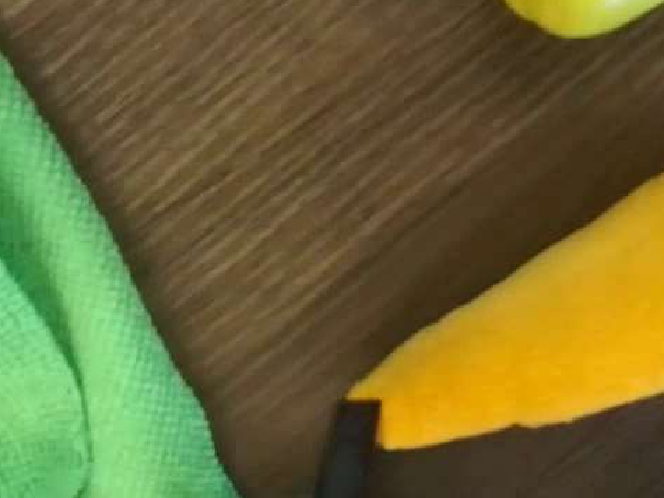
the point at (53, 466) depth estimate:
22.3 centimeters
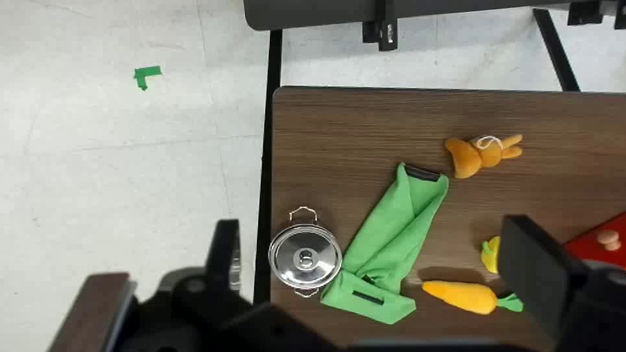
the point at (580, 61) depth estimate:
130.2 centimeters
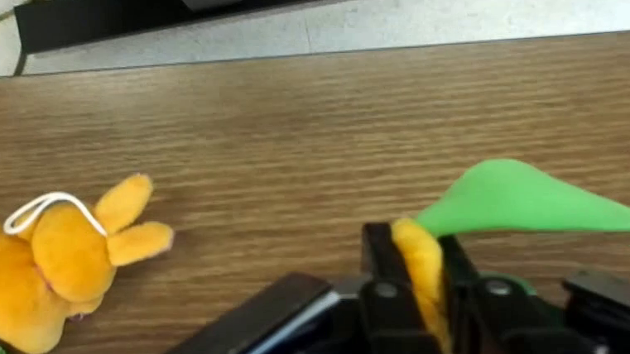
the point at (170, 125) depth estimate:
27.3 centimeters
